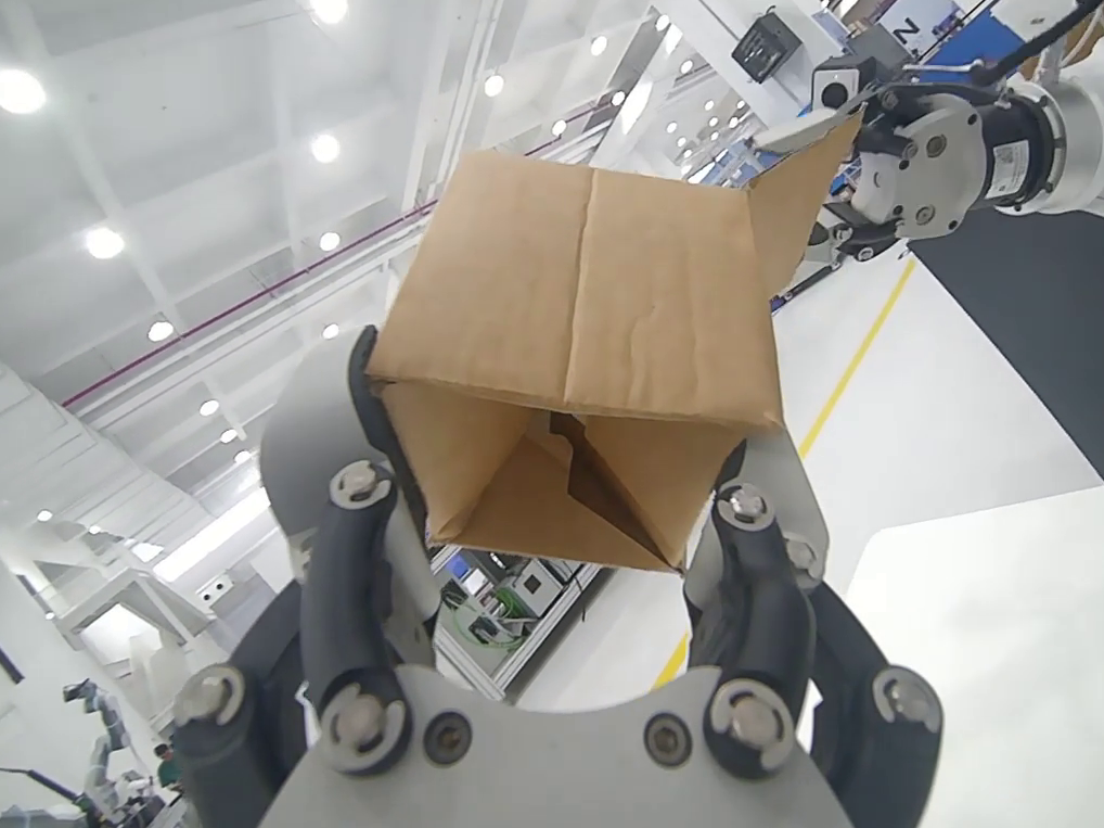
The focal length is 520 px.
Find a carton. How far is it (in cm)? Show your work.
Position in the image: (581, 306)
Endpoints: (408, 271), (776, 364)
Apparent size = sqrt((776 - 408)**2 + (364 - 271)**2) = 380 px
True size ~ 8.4 cm
Distance = focal length * true size / apparent size = 520 * 8.4 / 380 = 11.5 cm
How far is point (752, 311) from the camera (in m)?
0.118
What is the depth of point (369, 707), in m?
0.063
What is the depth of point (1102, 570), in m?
0.366
